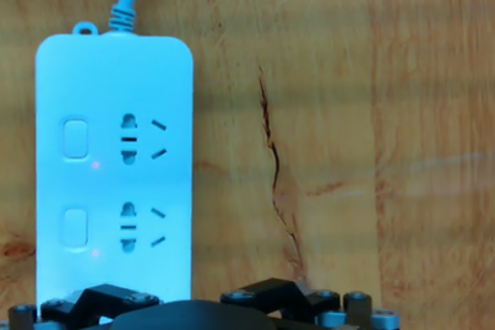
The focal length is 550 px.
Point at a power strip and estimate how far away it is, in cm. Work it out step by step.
Pixel: (113, 76)
Endpoints: (37, 163), (191, 163)
Apparent size = 191 - 37 = 154 px
Physical size ≈ 7.3 cm
Distance from the camera = focal length * physical size / apparent size = 550 * 7.3 / 154 = 26.1 cm
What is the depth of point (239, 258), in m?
0.300
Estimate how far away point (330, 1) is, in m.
0.294
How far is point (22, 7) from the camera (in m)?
0.285
